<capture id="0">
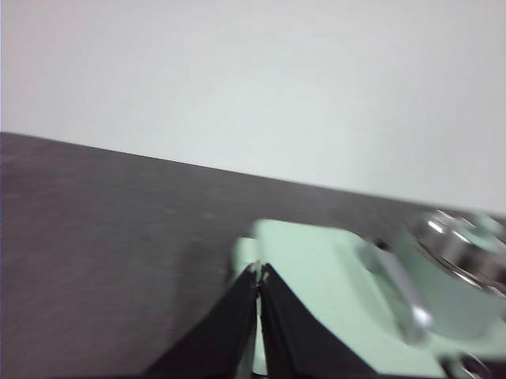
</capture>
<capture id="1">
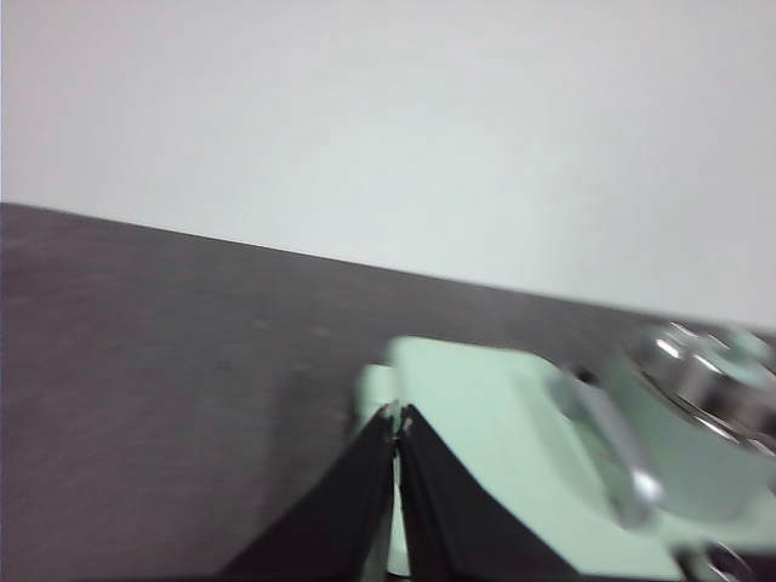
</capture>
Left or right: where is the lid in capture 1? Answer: right
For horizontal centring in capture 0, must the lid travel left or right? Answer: left
